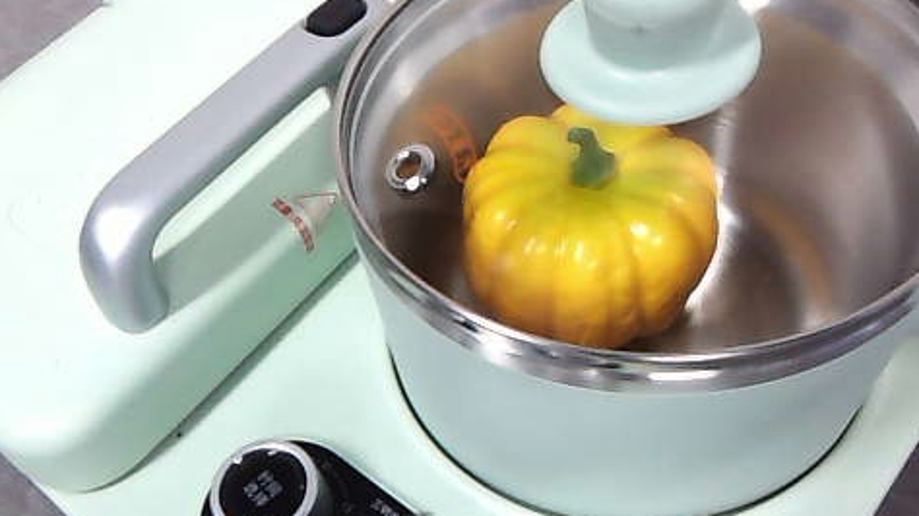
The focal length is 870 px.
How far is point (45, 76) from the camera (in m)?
0.361
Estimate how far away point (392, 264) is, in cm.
21.0
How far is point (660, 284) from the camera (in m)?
0.255
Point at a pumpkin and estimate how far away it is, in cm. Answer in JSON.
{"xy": [590, 225], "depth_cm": 25.5}
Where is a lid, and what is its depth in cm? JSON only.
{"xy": [658, 109], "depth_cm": 20.0}
